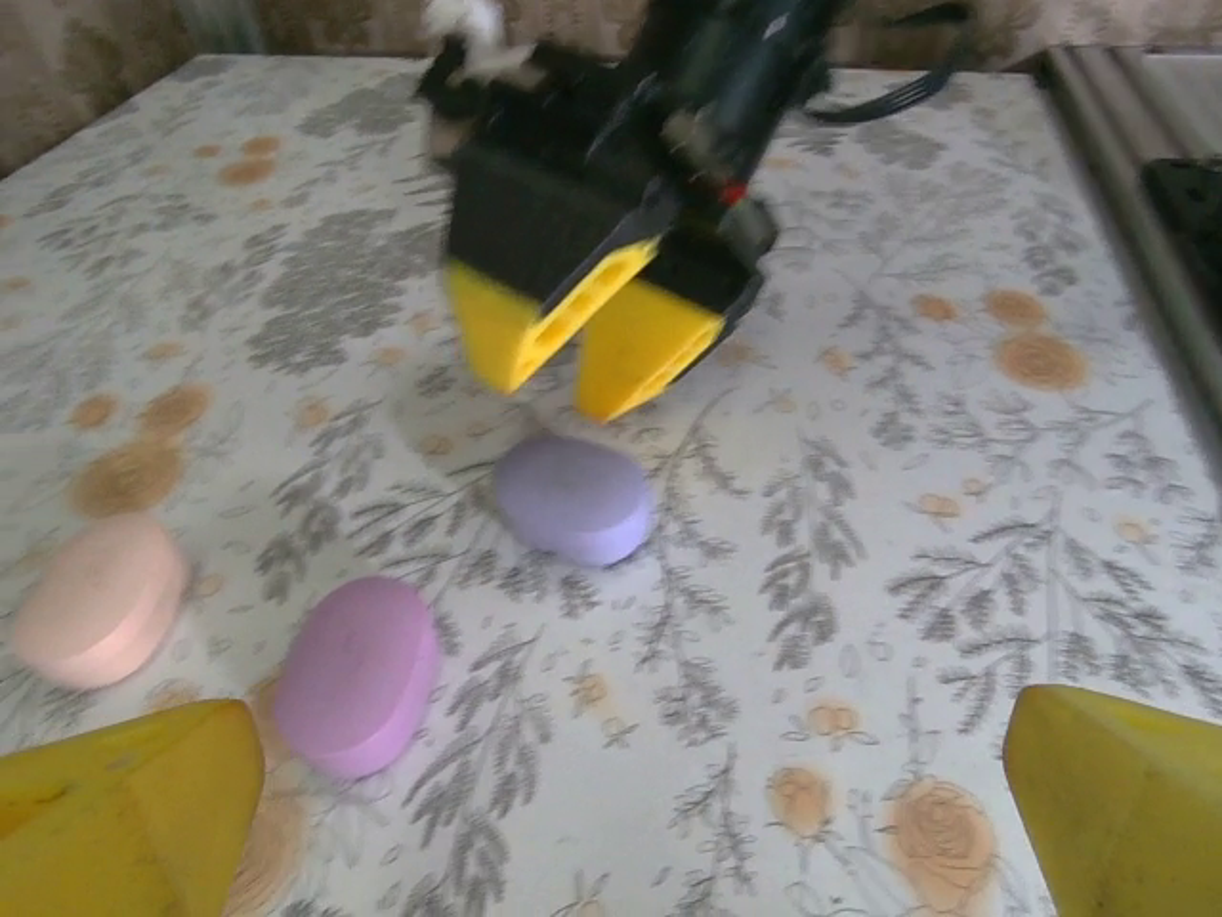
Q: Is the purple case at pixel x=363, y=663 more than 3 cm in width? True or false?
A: True
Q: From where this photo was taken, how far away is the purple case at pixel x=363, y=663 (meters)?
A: 0.218 m
